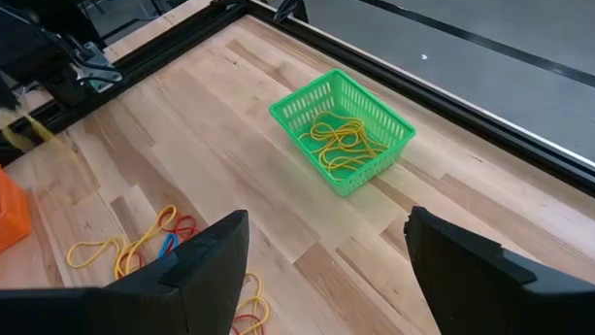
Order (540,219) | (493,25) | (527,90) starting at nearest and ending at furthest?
1. (540,219)
2. (527,90)
3. (493,25)

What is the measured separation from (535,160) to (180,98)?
0.524 m

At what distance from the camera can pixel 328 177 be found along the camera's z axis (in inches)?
13.49

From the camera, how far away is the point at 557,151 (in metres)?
0.351

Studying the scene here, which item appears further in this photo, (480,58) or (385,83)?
(480,58)

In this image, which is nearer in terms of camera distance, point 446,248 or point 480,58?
point 446,248

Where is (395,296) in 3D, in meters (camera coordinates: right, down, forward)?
(0.097, 0.128, 0.308)

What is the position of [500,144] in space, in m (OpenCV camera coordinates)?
(0.245, -0.028, 0.375)

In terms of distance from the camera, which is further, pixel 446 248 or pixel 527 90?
pixel 527 90

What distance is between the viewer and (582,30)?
1.689 metres

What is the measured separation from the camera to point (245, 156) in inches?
17.51

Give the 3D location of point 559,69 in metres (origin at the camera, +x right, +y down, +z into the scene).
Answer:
(1.331, -0.498, 1.570)

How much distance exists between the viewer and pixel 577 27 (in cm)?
170.7

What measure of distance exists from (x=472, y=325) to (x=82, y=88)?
2.170 ft

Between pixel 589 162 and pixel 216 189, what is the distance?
1.435ft

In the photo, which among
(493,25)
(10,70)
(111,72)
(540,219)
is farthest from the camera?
(493,25)

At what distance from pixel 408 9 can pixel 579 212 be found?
215.5 cm

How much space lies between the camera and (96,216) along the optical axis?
0.435 m

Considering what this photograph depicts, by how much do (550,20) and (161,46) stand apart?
2.162 meters

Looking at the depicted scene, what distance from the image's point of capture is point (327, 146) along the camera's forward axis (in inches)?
16.49

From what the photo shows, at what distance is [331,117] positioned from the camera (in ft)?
1.476

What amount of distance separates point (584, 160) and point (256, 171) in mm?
382

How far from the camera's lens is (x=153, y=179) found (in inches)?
17.82
